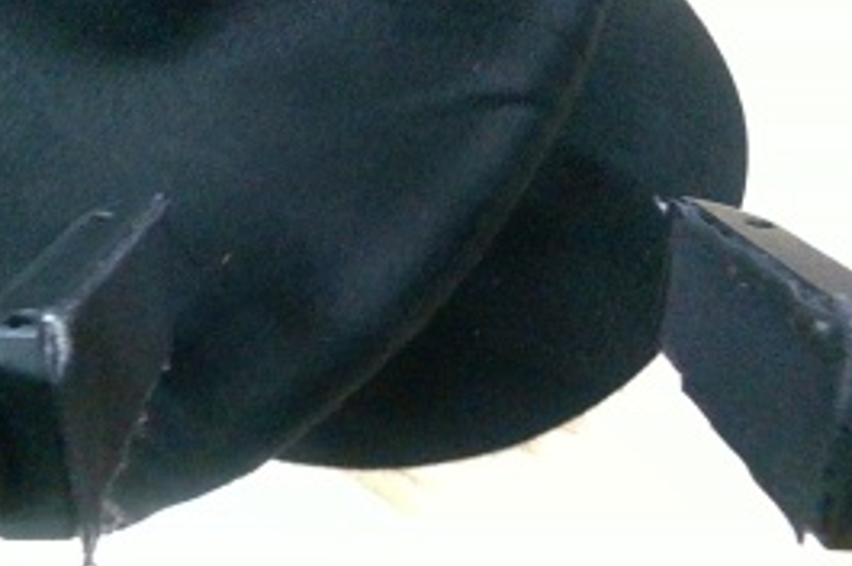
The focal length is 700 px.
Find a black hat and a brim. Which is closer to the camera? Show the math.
Black hat: pixel (329, 30), depth ≈ 14.0 cm
Brim: pixel (535, 345), depth ≈ 16.4 cm
Comparison: 14.0 < 16.4
Answer: black hat
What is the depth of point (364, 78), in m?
0.136
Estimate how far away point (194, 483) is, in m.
0.130
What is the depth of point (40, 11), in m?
0.143
